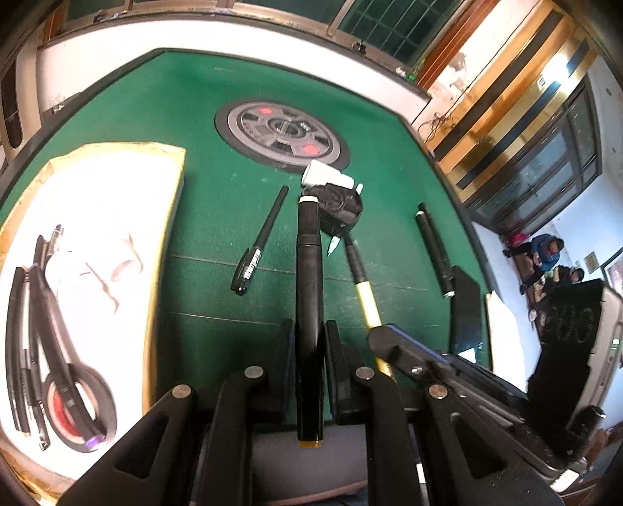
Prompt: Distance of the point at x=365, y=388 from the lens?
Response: 0.064 metres from the camera.

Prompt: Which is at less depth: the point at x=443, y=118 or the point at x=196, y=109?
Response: Should be the point at x=196, y=109.

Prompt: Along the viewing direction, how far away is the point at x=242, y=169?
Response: The point at x=242, y=169 sits about 0.251 metres away.

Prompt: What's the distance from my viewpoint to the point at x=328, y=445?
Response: Maybe 0.143 metres.

